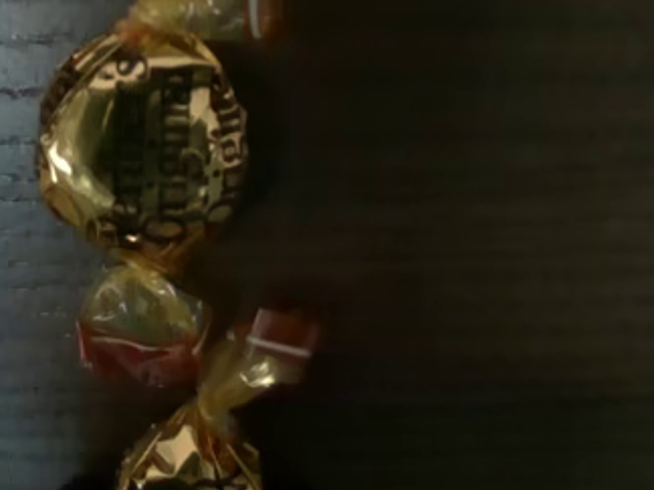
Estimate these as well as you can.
Prompt: Can you tell if the spot at (388, 398) is more than 6 centimetres away from the camera? (Y/N)
Response: Y

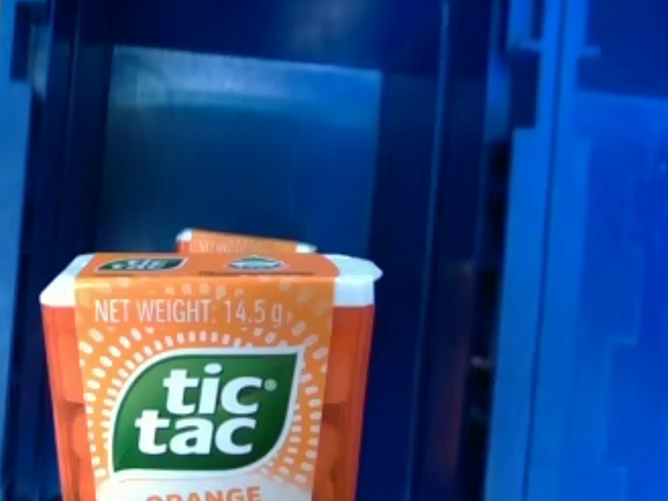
Prompt: Can you tell if the spot at (206, 493) is more than 10 centimetres away from the camera? (Y/N)
Response: N

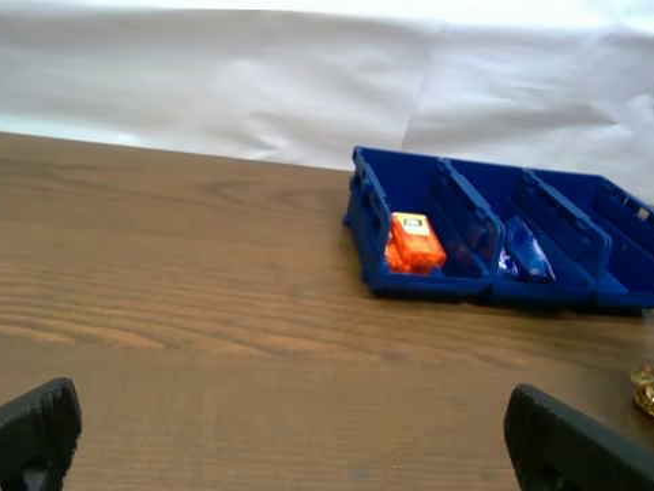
Prompt: Can you tell if the spot at (590, 71) is more than 30 centimetres away from the camera? (Y/N)
Response: Y

